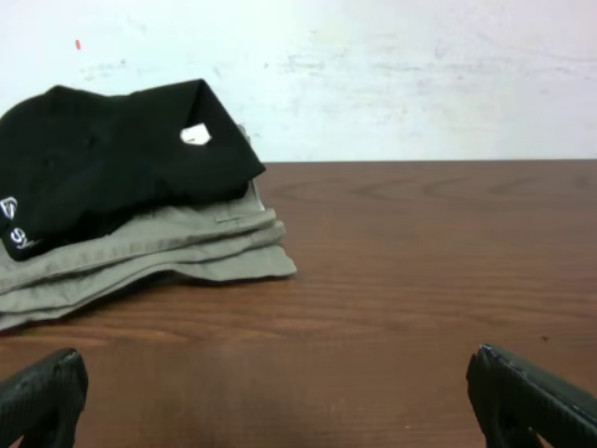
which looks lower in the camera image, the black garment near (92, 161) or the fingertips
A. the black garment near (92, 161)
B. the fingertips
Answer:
B. the fingertips
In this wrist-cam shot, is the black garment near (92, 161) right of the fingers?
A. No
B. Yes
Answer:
A. No
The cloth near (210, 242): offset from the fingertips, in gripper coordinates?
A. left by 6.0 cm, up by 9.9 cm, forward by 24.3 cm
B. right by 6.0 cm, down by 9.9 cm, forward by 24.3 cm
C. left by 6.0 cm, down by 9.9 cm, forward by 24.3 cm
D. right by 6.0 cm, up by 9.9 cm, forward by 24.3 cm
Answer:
C. left by 6.0 cm, down by 9.9 cm, forward by 24.3 cm
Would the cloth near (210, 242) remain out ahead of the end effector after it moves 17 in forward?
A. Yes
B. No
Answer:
B. No
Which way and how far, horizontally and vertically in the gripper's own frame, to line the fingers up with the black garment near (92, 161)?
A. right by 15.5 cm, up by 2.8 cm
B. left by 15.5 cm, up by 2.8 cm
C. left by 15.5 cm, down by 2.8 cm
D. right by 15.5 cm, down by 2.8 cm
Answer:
C. left by 15.5 cm, down by 2.8 cm
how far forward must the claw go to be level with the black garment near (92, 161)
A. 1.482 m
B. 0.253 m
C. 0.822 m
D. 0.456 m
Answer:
B. 0.253 m
